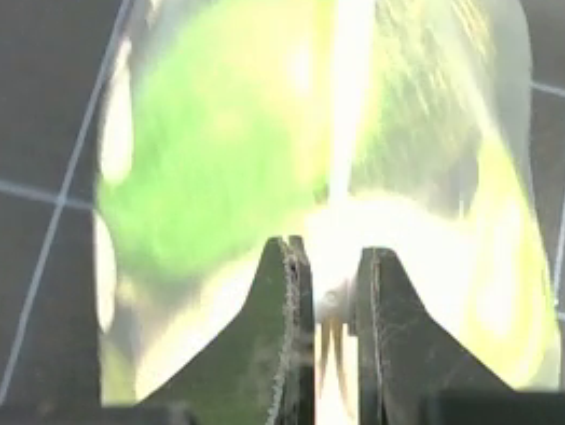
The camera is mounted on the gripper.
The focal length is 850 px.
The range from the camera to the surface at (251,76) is 17 cm.
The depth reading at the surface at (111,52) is 38 cm.
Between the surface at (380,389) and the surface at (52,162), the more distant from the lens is the surface at (52,162).
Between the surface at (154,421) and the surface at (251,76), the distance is 14 cm.
